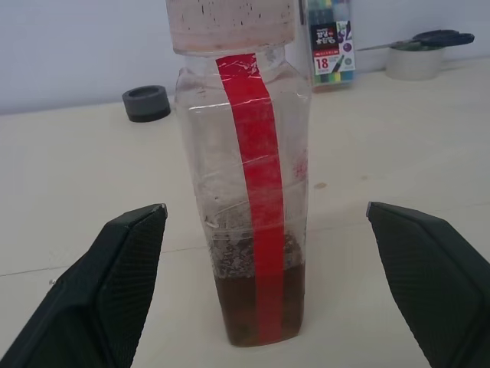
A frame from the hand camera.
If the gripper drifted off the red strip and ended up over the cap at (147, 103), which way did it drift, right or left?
left
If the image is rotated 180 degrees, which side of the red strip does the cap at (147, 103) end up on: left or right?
right
